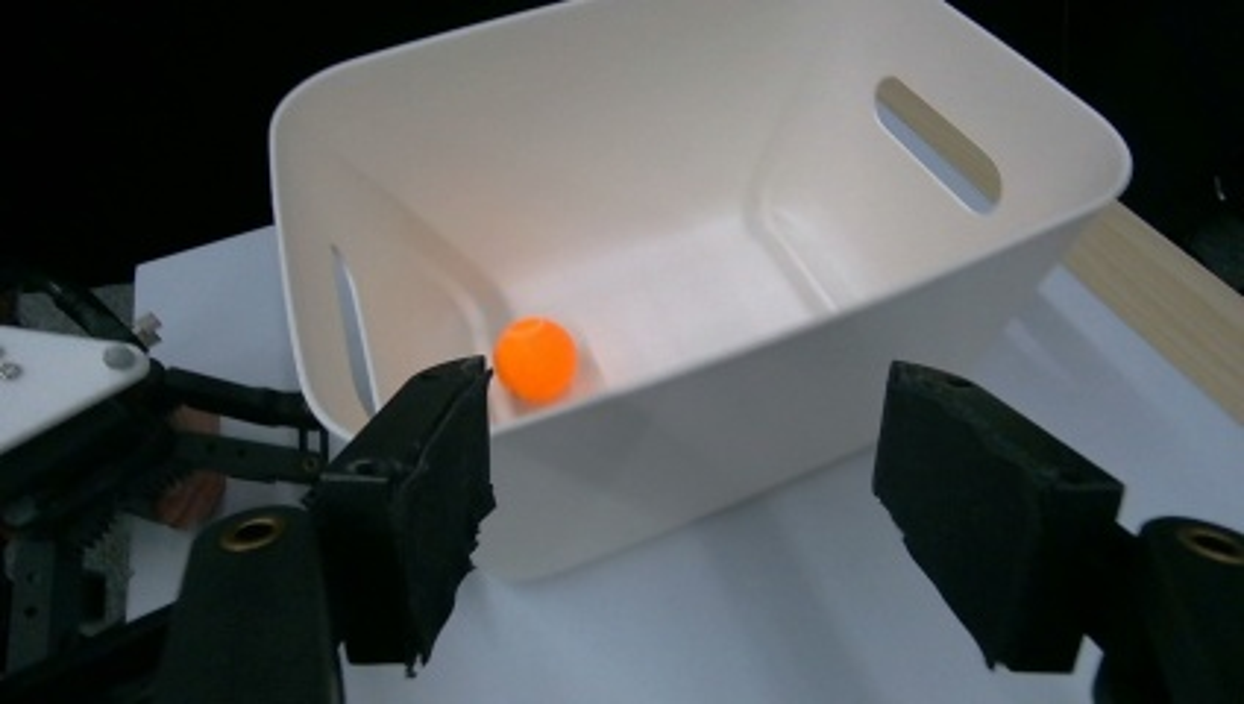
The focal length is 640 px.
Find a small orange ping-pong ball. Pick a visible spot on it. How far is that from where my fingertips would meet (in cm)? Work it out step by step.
Where the fingertips would meet: at (671, 389), depth ≈ 11.2 cm
Small orange ping-pong ball: at (532, 353), depth ≈ 30.0 cm
Forward = object depth - fingertip depth = 30.0 - 11.2 = 18.8 cm
Right of the fingertips ≈ -5.0 cm
Down from the fingertips ≈ -0.6 cm
Straight-line distance = √(forward² + right² + down²) = √(18.8² + (-5.0)² + (-0.6)²) = 19.5 cm
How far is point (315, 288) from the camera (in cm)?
20.0
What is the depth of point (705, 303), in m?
0.36
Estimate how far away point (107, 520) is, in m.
0.21
